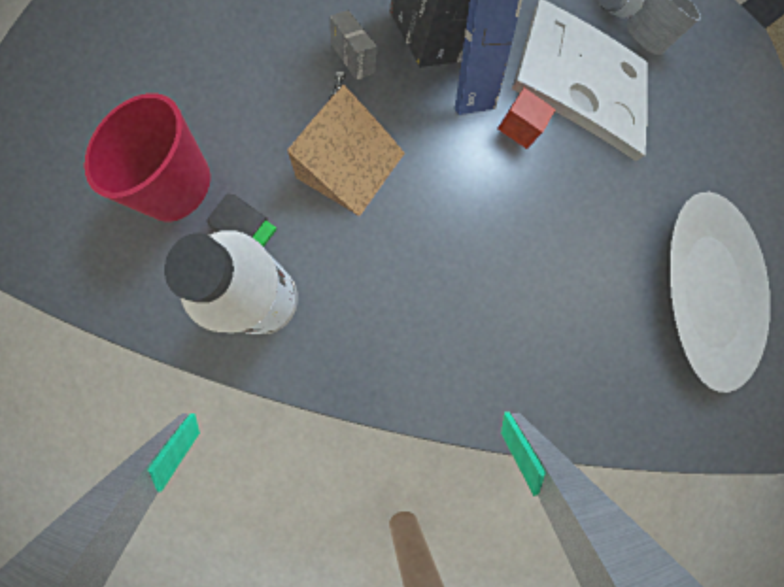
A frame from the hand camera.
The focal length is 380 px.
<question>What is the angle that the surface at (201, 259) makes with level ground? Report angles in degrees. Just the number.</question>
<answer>0</answer>
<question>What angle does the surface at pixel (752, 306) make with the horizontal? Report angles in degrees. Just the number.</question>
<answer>23</answer>
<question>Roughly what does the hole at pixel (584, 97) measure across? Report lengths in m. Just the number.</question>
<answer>0.038</answer>
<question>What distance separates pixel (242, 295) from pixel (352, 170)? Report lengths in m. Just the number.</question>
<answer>0.154</answer>
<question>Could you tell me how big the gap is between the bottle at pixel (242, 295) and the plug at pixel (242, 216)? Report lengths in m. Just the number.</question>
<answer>0.005</answer>
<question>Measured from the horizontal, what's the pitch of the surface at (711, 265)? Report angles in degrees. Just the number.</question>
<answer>0</answer>
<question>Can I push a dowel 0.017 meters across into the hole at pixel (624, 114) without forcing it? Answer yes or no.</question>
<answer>Yes.</answer>
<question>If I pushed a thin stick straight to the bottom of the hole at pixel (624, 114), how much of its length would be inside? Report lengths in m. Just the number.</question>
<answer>0.004</answer>
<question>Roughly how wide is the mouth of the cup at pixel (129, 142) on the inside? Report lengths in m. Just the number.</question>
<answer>0.076</answer>
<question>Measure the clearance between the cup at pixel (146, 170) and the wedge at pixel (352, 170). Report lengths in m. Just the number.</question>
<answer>0.072</answer>
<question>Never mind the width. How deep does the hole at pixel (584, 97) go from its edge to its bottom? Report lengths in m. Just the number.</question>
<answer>0.012</answer>
